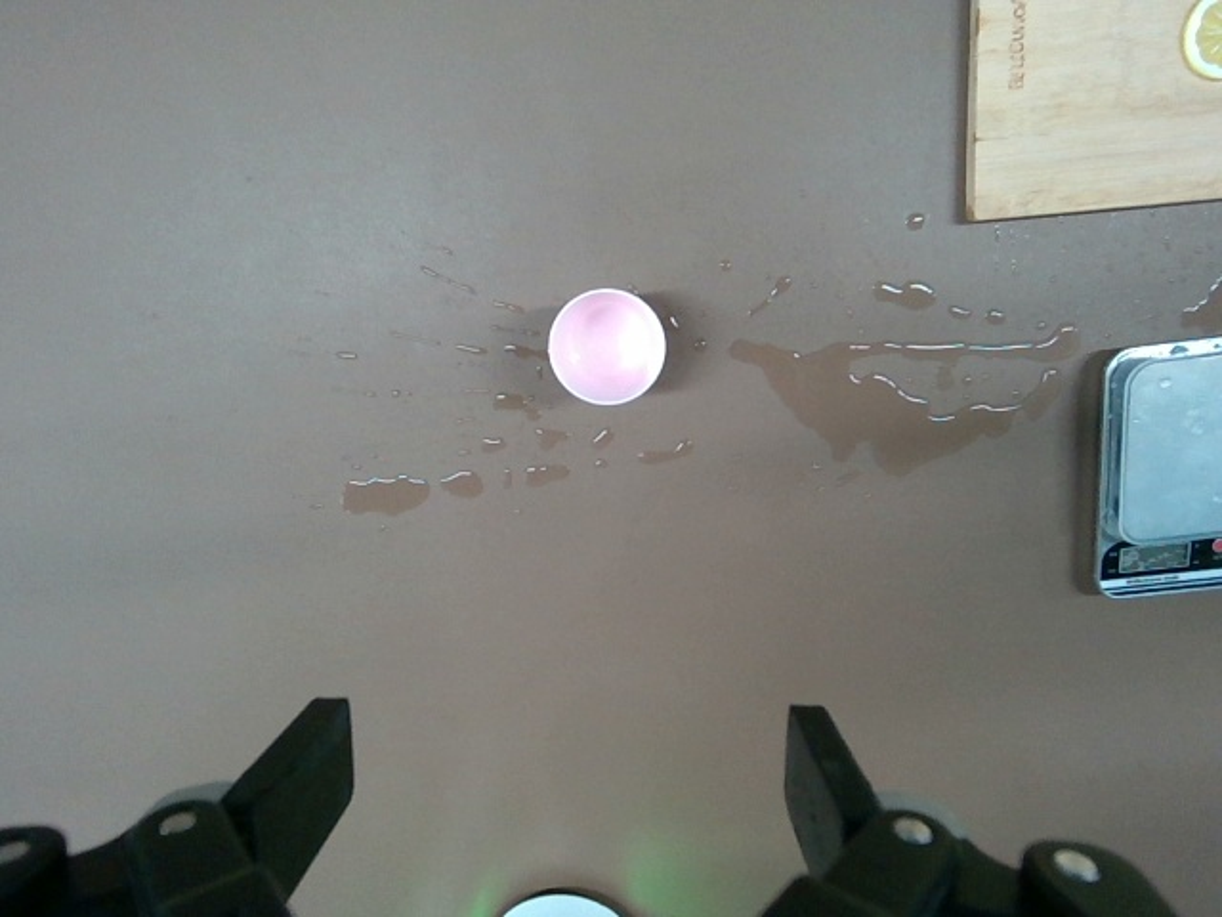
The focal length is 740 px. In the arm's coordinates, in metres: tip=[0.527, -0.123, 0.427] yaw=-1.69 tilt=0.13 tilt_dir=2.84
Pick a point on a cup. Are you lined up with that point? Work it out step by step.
Cup: at (608, 348)
Spot straight below the gripper: (616, 426)
Error right in the picture: about -0.005 m
Error up in the picture: about 0.063 m
Picture right, in the arm's axes = (cos(yaw), sin(yaw)) = (cos(-1.69), sin(-1.69)) = (-0.119, -0.993)
Picture up, in the arm's axes = (-sin(yaw), cos(yaw)) = (0.993, -0.119)
Move = error right * picture right + error up * picture up = -0.005 * (-0.119, -0.993) + 0.063 * (0.993, -0.119) = (0.063, -0.003) m
Goal = tip + move = (0.527, -0.123) + (0.063, -0.003) = (0.590, -0.126) m
Distance to move = sqrt(0.063^2 + (-0.003)^2) = 0.063 m
Lined up (within 0.02 m)? 0.063 >= 0.02, so no
